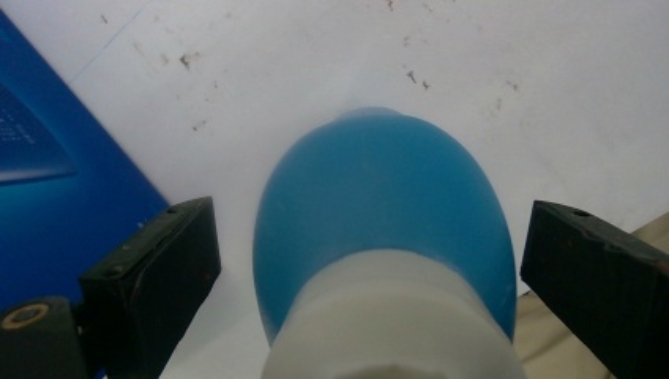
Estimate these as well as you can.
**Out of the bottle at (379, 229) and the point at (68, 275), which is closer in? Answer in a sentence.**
Of the point at (68, 275) and the bottle at (379, 229), the one nearer the lens is the bottle at (379, 229).

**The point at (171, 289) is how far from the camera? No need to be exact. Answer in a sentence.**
The picture puts the point at (171, 289) at a depth of 7 cm.

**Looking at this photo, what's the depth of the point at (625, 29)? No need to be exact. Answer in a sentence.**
The camera sees the point at (625, 29) at a depth of 20 cm.

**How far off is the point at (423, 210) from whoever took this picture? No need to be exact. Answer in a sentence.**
The point at (423, 210) appears at a camera distance of 8 cm.

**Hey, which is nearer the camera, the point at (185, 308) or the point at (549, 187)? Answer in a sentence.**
Of the point at (185, 308) and the point at (549, 187), the camera is closer to the point at (185, 308).

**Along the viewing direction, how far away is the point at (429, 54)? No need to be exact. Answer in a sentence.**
The estimated depth of the point at (429, 54) from the camera is 20 cm.

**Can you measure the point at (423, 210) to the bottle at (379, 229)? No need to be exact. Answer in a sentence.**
From the point at (423, 210) to the bottle at (379, 229) it is 1 cm.

